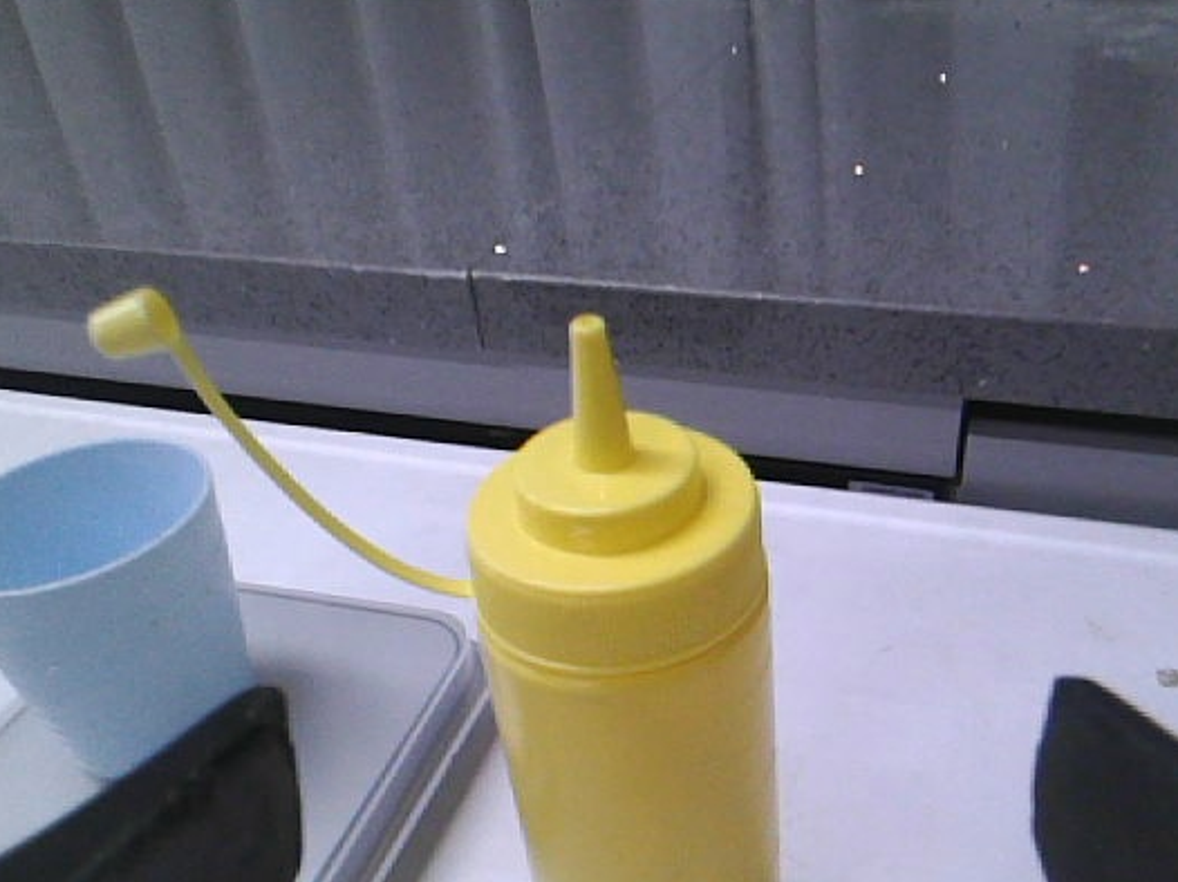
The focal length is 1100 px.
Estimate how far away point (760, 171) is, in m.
0.593
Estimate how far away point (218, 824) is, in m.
0.094
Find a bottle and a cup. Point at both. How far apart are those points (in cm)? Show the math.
Bottle: at (614, 536), depth ≈ 20.7 cm
Cup: at (97, 592), depth ≈ 28.6 cm
Gap across the image ≈ 13.8 cm
Depth gap = 28.6 − 20.7 = 7.9 cm
Straight-line distance = √(gap across the image² + depth gap²) = √(13.8² + 7.9²) = 15.9 cm
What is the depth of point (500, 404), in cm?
54.8
